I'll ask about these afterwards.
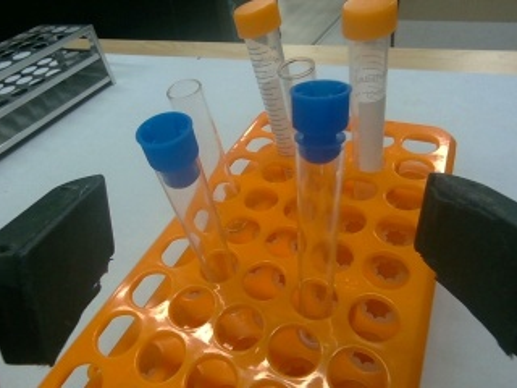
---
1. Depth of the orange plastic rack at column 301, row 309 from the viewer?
13.7 cm
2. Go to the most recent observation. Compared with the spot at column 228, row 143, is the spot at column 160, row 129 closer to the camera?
Yes
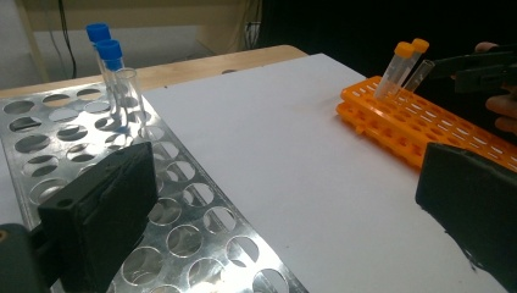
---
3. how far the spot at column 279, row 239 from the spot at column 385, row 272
10.0 cm
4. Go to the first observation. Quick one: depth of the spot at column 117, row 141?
34.1 cm
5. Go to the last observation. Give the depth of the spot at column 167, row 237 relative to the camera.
14.5 cm
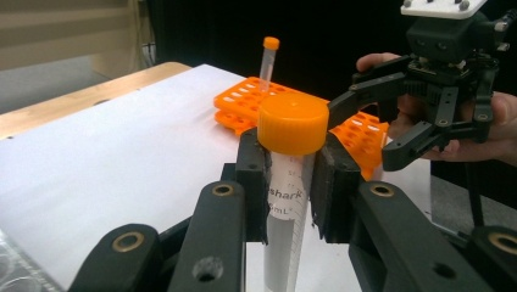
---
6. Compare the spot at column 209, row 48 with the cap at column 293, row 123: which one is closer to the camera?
The cap at column 293, row 123
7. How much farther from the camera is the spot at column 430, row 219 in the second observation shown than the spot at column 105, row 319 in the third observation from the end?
15.0 cm
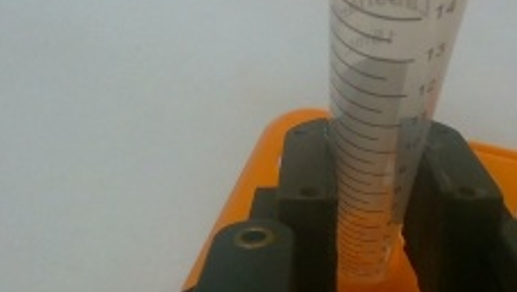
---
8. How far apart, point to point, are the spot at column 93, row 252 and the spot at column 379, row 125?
14.8 cm
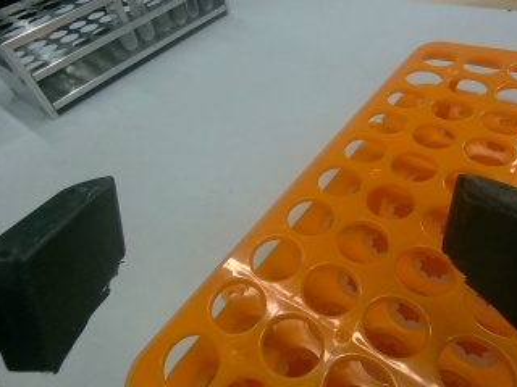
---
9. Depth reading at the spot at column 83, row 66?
33.0 cm
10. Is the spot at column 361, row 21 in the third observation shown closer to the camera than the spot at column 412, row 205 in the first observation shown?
No
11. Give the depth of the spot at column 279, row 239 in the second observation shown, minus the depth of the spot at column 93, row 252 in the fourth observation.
5.1 cm
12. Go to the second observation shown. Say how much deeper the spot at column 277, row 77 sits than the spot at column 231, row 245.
33.8 cm
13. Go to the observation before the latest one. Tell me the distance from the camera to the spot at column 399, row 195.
8.5 cm
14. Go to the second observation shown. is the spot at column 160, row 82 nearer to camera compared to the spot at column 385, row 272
No
